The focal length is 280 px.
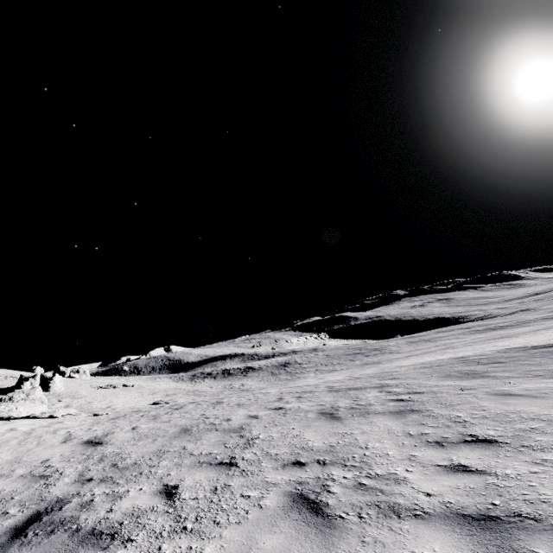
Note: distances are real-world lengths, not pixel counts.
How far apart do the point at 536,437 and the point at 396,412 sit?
271 centimetres

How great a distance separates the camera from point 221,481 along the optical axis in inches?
169

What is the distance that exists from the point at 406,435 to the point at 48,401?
41068 millimetres

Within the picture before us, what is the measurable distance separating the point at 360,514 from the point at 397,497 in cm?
53

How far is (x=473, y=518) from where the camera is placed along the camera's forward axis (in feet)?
8.13

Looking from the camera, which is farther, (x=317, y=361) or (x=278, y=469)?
(x=317, y=361)

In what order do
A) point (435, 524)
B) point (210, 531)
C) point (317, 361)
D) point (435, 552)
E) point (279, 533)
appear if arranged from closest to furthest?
point (435, 552)
point (435, 524)
point (279, 533)
point (210, 531)
point (317, 361)

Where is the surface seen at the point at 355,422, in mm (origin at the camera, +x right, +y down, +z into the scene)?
(1759, 3240, 6152)

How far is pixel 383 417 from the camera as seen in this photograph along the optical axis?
20.1ft

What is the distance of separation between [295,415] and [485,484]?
517cm

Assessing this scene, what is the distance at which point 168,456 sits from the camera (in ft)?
19.3

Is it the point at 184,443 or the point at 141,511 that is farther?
the point at 184,443

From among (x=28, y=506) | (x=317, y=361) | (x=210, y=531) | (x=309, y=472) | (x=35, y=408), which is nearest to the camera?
(x=210, y=531)

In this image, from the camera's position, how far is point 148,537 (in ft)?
9.80

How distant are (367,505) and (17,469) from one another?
26.6 feet

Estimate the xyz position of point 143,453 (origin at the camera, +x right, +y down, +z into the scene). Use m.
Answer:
(-3.07, 4.10, 6.41)

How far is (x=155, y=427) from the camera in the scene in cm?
891

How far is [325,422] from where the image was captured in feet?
21.4

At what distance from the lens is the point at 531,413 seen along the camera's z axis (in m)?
4.84

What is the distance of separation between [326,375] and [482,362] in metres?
22.5

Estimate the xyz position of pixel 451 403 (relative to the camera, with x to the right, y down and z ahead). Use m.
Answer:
(3.93, 2.86, 6.21)

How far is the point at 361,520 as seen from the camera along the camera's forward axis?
8.94ft

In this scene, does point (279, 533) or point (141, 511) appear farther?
point (141, 511)
